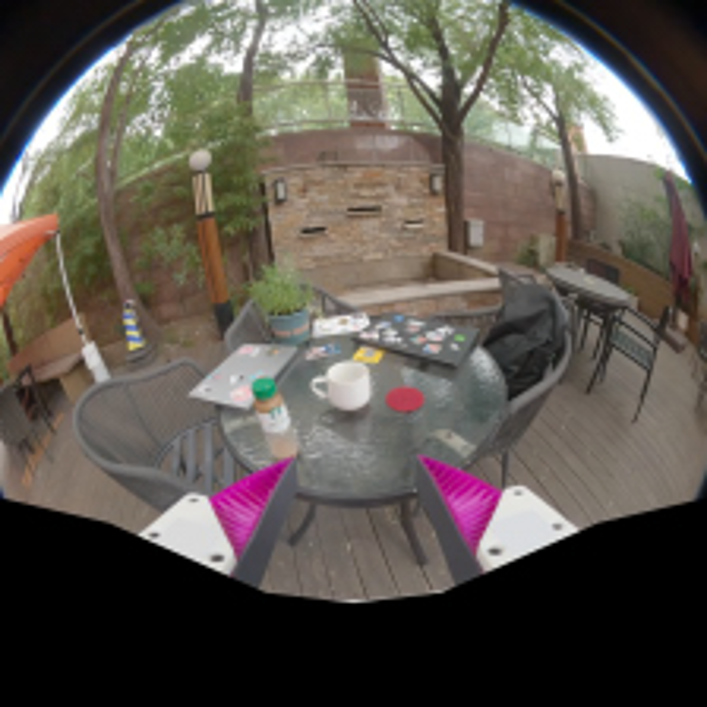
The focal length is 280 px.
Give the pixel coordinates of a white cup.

(345, 386)

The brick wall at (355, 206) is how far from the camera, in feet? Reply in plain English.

Roughly 11.1 feet from the viewpoint.

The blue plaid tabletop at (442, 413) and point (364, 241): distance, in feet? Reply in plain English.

I can't tell, because I don't see any blue plaid tabletop.

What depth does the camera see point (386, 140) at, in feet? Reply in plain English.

Its depth is about 10.1 feet.

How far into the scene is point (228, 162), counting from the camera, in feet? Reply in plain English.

About 7.4 feet from the camera.

